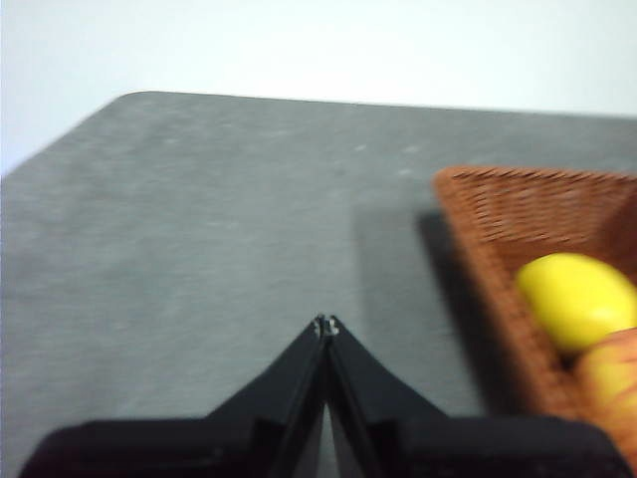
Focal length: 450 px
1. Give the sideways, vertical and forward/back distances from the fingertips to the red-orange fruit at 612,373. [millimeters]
Right: 125 millimeters, down: 52 millimeters, forward: 49 millimeters
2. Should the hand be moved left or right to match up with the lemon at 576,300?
Right
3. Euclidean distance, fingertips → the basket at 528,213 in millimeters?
About 317 millimeters
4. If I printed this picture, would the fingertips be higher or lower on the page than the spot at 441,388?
Higher
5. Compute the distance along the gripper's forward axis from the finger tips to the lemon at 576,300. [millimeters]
About 112 millimeters
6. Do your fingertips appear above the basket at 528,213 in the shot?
No
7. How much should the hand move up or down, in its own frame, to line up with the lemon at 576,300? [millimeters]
Down: 49 millimeters
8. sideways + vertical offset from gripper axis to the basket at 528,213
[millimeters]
Right: 175 millimeters, down: 45 millimeters
